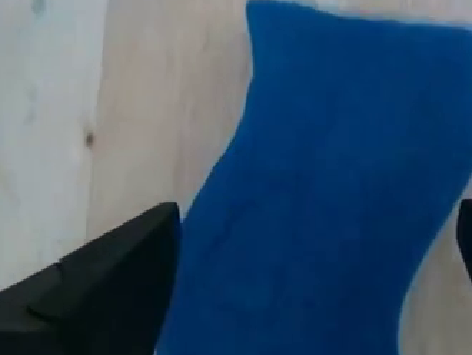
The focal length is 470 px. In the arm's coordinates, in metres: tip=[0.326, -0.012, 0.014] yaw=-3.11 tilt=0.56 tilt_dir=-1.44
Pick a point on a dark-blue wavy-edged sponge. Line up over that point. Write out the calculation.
Dark-blue wavy-edged sponge: at (333, 195)
Where the gripper would land: (314, 218)
Gap right in the image ≈ 0.006 m
Gap up in the image ≈ 0.006 m
Image right, in the arm's axes = (cos(yaw), sin(yaw)) = (cos(-3.11), sin(-3.11)) = (-1.000, -0.032)
Image up, in the arm's axes = (-sin(yaw), cos(yaw)) = (0.032, -1.000)
Move = gap right · image right + gap up · image up = 0.006 · (-1.000, -0.032) + 0.006 · (0.032, -1.000) = (-0.006, -0.006) m
New position = tip + move = (0.326, -0.012) + (-0.006, -0.006) = (0.320, -0.018) m
Distance to move = √((-0.006)² + (-0.006)²) = 0.008 m
Already lined up (within 0.02 m)? 0.008 < 0.02, so yes
